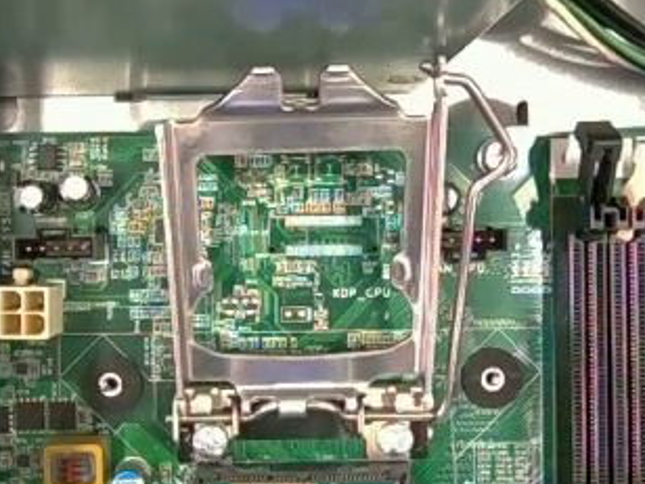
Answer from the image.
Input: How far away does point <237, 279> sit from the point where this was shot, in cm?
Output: 16.3cm
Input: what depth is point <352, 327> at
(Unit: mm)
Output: 165mm
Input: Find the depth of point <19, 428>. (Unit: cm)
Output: 15.8cm
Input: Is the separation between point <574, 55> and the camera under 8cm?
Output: nope
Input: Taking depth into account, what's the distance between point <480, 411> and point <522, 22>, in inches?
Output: 3.2in
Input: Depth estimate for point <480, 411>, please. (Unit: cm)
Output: 16.8cm
